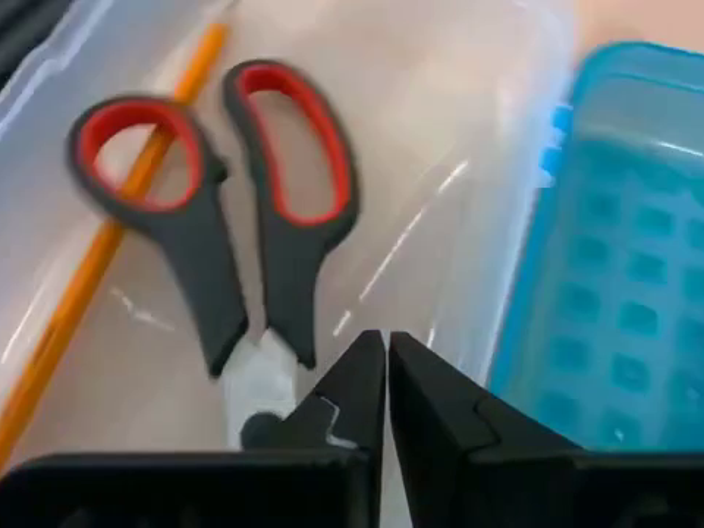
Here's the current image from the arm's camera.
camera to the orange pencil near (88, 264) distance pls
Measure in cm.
17.8 centimetres
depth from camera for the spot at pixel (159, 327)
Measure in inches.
6.9 inches
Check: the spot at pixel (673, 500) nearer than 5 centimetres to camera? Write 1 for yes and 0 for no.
1
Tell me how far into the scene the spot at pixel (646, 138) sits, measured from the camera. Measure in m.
0.227 metres
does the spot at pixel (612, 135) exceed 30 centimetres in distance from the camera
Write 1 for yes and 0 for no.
0
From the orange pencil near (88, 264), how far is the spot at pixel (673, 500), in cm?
19.0 centimetres
